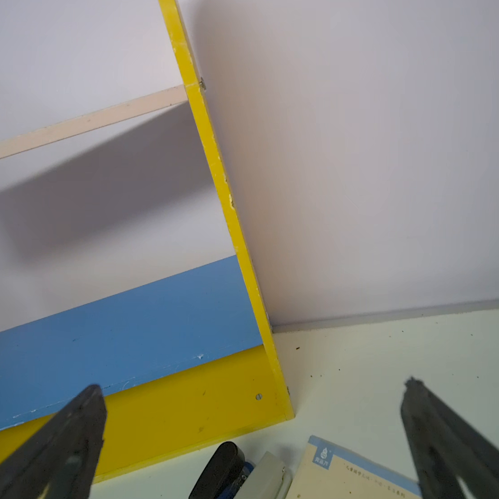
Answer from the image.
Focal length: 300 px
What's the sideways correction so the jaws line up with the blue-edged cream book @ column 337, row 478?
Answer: It comes to 0.093 m right.
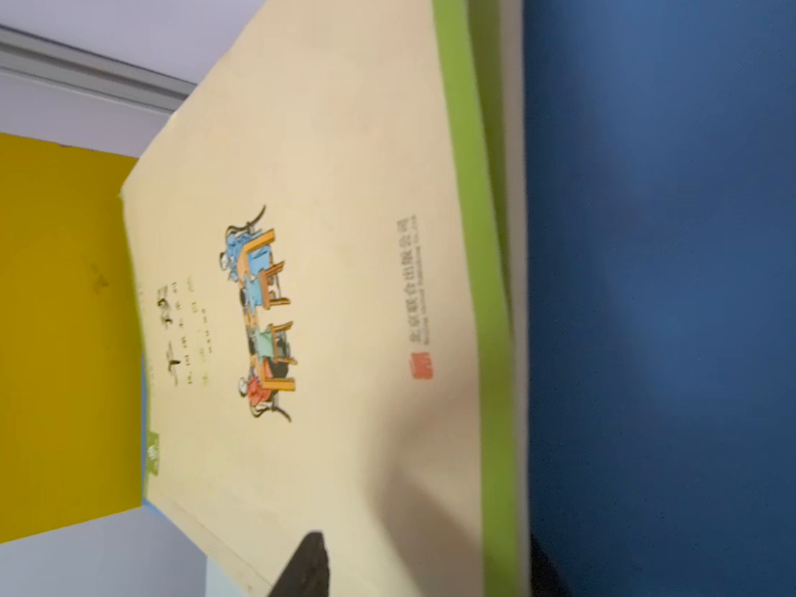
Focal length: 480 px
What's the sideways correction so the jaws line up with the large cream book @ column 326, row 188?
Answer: It comes to 0.020 m left.
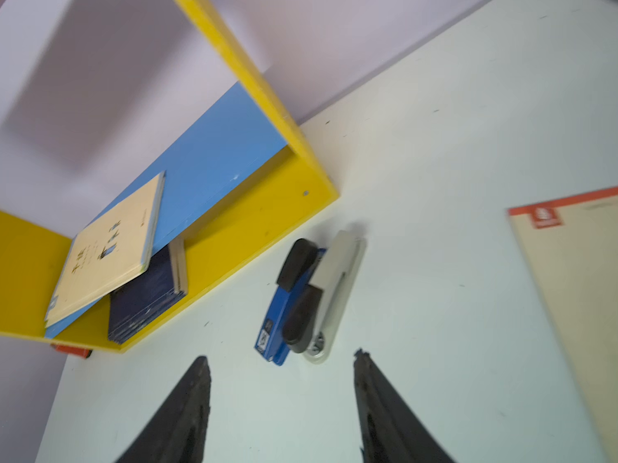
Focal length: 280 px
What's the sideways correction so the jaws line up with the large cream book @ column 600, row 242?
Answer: It comes to 0.268 m right.
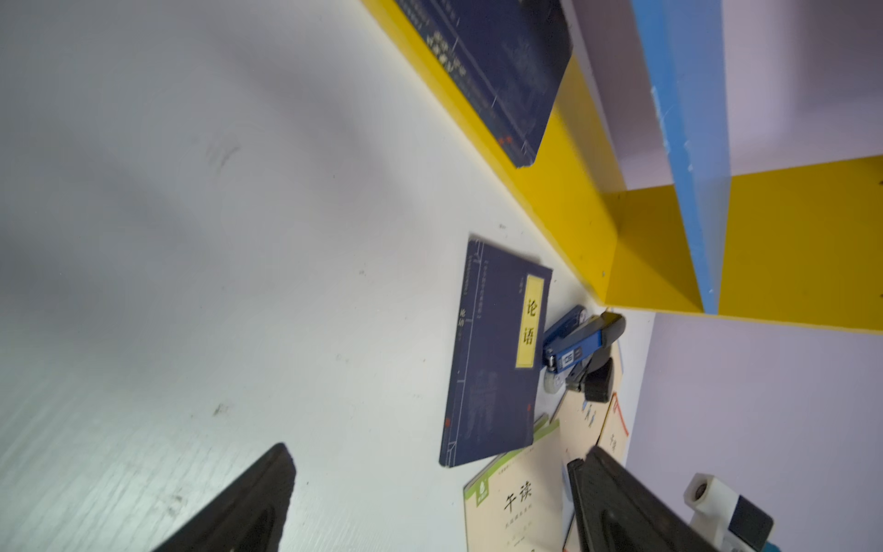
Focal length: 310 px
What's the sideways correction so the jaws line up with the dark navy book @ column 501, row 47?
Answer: It comes to 0.052 m right.
